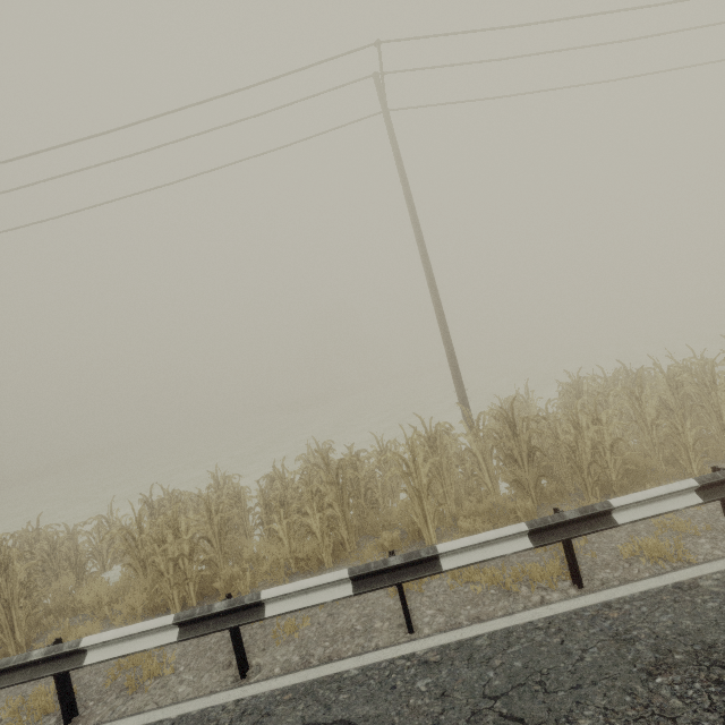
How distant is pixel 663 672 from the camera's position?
2.86m

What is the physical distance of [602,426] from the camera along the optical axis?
602cm

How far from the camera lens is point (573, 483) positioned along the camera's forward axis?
6629mm

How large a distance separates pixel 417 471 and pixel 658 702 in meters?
3.80

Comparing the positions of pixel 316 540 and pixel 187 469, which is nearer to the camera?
pixel 316 540

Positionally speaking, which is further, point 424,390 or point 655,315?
point 655,315

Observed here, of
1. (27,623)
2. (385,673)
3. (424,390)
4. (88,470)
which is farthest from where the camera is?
(88,470)

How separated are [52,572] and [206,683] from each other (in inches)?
273

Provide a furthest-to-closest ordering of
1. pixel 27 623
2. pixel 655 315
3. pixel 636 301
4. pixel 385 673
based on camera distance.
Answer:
pixel 636 301 → pixel 655 315 → pixel 27 623 → pixel 385 673

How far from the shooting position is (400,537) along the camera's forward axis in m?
6.65

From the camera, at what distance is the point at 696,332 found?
3033cm

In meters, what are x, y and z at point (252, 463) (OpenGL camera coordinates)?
(-6.80, -6.24, -22.31)

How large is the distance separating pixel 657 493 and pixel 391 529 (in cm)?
454

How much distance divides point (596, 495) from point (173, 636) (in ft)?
21.7

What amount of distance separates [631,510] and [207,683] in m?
5.26

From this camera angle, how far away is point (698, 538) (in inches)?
182

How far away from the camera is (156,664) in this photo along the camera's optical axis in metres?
4.61

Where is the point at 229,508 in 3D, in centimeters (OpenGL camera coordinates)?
(-319, -349, -868)

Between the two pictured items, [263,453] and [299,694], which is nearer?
[299,694]
